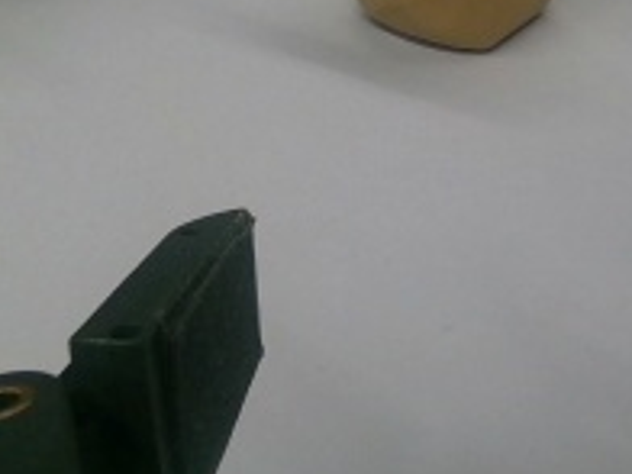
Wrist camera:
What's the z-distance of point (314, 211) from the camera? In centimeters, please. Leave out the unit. 22
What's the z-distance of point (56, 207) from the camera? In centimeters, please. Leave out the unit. 23
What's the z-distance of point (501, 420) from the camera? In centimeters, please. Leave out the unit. 15
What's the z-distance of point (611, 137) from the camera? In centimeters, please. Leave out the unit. 22
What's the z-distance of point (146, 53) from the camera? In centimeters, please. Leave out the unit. 30
